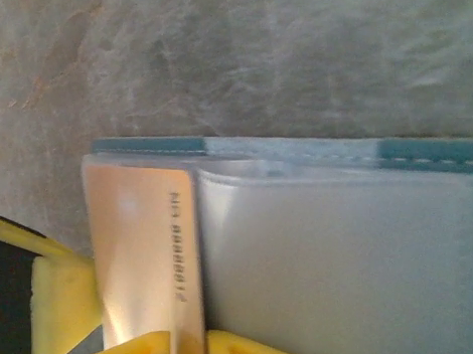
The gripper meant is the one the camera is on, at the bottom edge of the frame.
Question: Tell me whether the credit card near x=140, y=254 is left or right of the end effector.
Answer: Left

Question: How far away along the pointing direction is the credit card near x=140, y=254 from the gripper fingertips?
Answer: 19 millimeters

